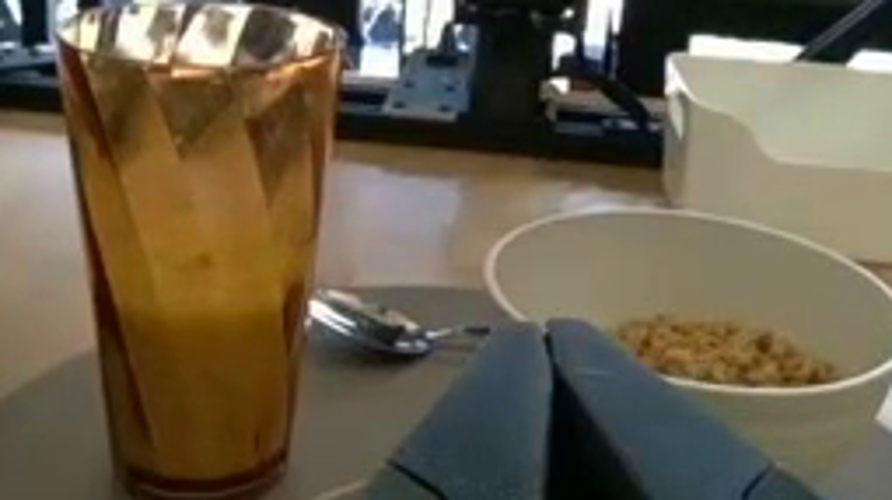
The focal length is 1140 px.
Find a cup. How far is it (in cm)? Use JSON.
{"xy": [197, 82], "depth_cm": 32.8}
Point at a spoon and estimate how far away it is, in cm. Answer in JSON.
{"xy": [362, 323], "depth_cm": 50.6}
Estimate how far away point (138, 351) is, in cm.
36.6
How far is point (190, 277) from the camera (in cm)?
35.2
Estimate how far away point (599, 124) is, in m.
0.791
